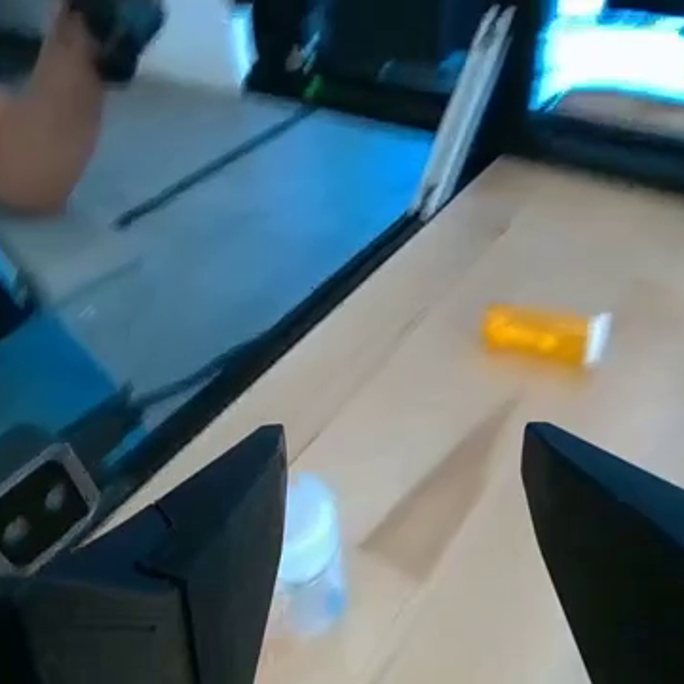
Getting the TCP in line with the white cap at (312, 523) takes 0.025m left and 0.069m down.
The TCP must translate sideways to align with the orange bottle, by 0.097m right.
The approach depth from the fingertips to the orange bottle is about 0.211m.
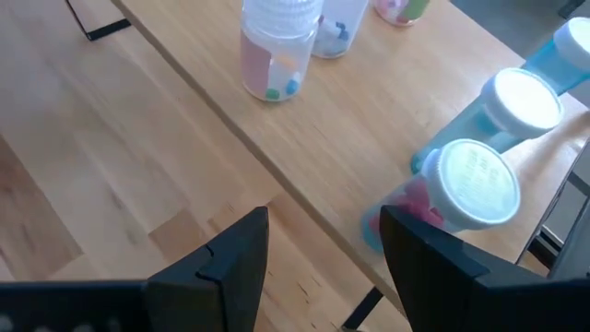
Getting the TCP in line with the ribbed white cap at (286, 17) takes 0.016m left and 0.069m up.
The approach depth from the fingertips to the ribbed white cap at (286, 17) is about 0.032m.
